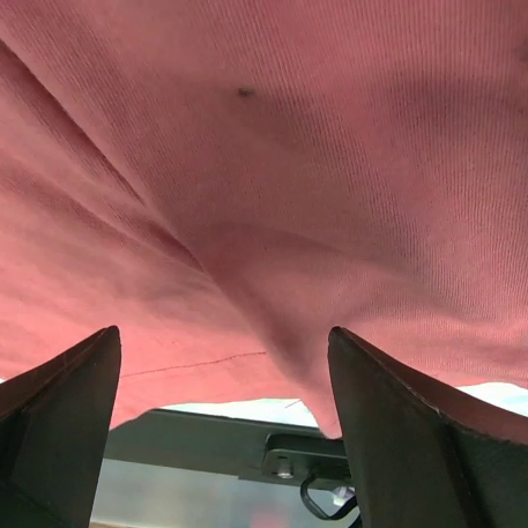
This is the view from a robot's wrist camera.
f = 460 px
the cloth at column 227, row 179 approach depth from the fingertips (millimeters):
15
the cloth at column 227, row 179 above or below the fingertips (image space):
above
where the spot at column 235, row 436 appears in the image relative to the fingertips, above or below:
below
